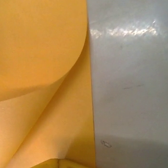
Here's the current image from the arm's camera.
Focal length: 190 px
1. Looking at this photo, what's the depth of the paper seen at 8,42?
8.3 cm
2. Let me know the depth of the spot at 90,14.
6.5 cm
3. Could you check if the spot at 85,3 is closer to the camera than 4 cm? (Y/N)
N
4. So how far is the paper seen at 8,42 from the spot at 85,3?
4.0 cm
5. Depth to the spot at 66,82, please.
7.5 cm
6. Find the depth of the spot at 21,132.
8.2 cm
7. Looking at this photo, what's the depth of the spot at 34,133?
8.8 cm
